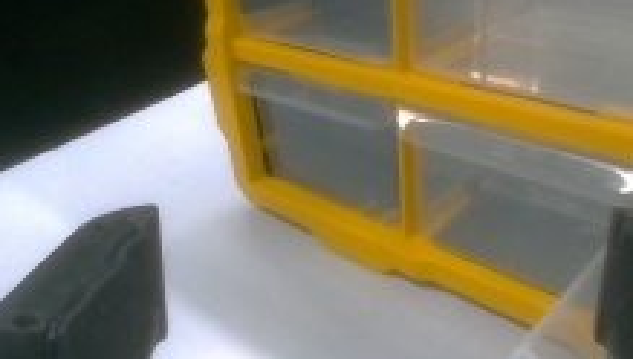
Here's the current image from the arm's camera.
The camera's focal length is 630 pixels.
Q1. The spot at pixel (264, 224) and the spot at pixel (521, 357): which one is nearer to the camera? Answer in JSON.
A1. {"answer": "spot at pixel (521, 357)"}

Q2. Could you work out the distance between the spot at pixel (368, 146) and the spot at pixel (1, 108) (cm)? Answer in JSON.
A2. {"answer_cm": 34.4}

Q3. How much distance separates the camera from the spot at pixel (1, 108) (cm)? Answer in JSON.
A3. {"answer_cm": 52.2}

